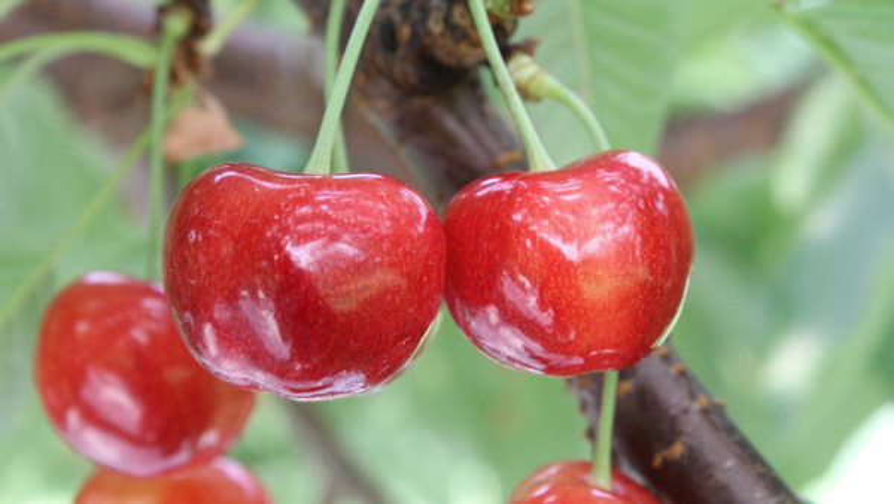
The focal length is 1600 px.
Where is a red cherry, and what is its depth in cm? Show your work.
Pixel: (304, 278)
Edges: (164, 260), (438, 295)
Span in pixels = sqrt((438 - 164)^2 + (295 - 260)^2) = 276 px
Physical span ≈ 2.3 cm
Depth = focal length * physical span / span in pixels = 1600 * 2.3 / 276 = 13.3 cm
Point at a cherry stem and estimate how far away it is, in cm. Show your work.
Pixel: (155, 130)
Edges: (149, 276), (173, 11)
Span in pixels = sqrt((173 - 149)^2 + (276 - 11)^2) = 266 px
Physical span ≈ 3.0 cm
Depth = focal length * physical span / span in pixels = 1600 * 3.0 / 266 = 18.0 cm
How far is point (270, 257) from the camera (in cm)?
13.4
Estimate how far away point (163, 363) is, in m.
0.173
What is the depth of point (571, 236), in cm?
14.0
